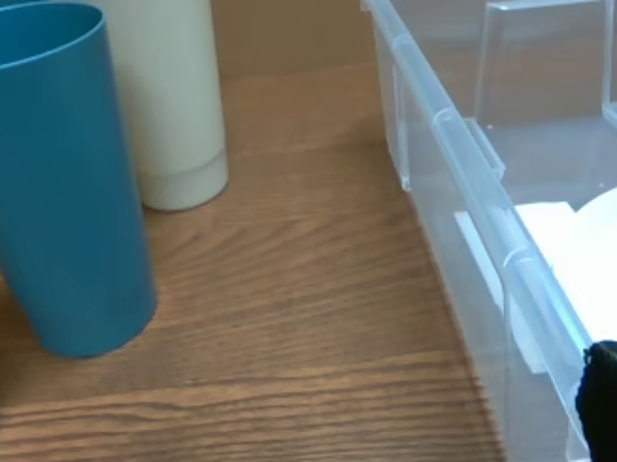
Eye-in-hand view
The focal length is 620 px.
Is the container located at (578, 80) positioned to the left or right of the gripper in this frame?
right
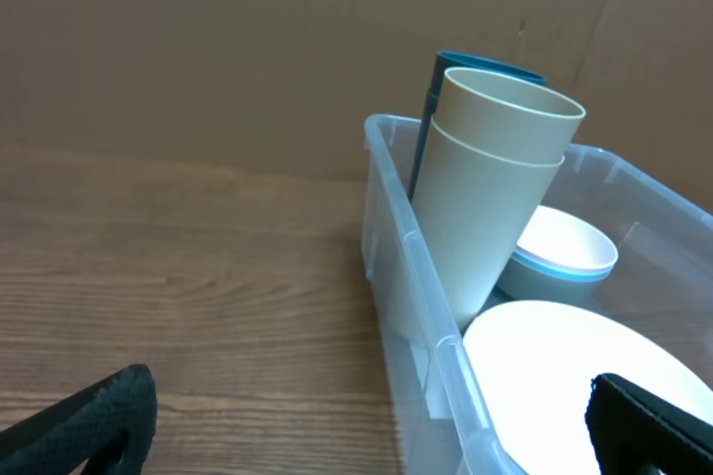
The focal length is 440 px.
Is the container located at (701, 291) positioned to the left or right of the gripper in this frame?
right
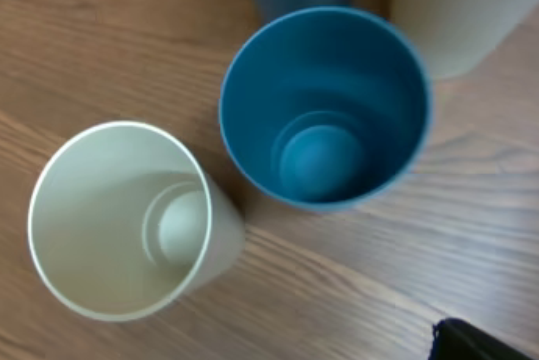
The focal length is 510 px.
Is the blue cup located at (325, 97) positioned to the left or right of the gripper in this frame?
right
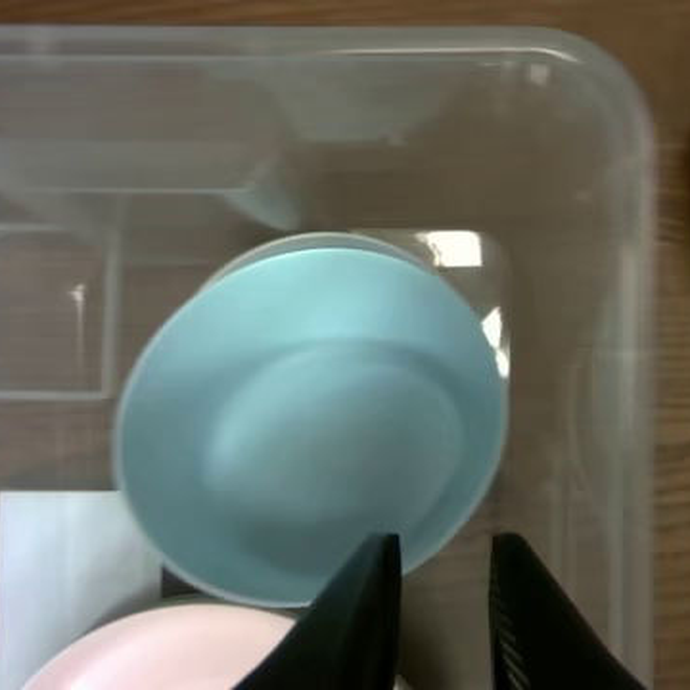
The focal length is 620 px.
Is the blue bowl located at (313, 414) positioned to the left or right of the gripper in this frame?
left
